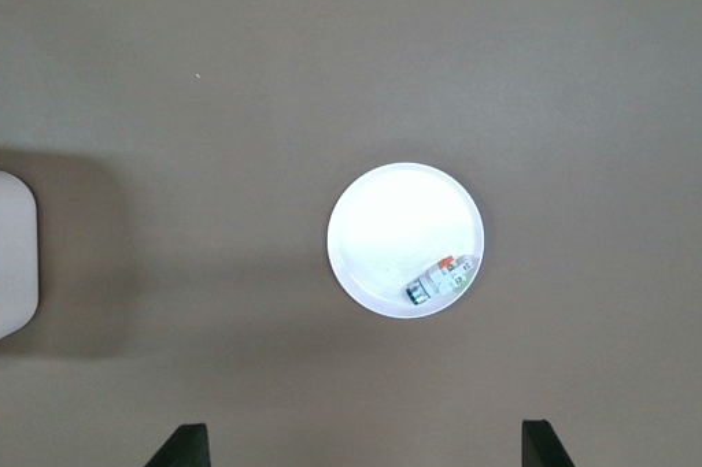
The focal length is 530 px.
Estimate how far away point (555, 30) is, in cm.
60.9
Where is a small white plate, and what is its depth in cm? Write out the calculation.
Pixel: (405, 217)
Endpoints: (328, 240), (483, 240)
Size in pixels = 483 - 328 = 155 px
Actual size ≈ 18.3 cm
Distance from the camera = focal length · actual size / size in pixels = 530 · 18.3 / 155 = 62.6 cm
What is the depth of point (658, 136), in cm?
62.3
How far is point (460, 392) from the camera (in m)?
0.663
